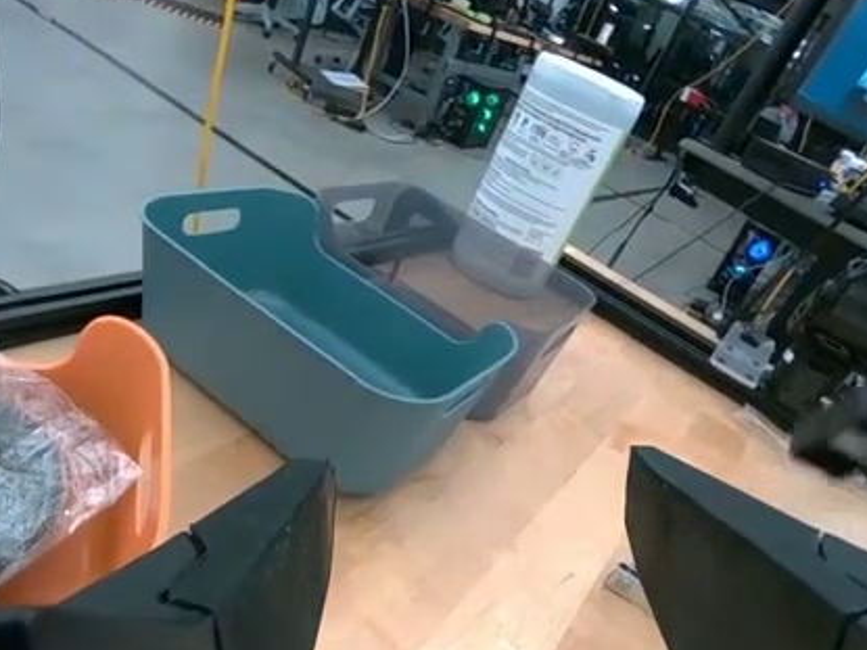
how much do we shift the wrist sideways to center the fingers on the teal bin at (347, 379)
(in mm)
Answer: Left by 41 millimetres
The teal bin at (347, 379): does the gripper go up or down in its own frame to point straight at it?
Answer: Down
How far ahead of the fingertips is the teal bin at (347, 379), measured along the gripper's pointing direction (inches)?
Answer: 7.2 inches
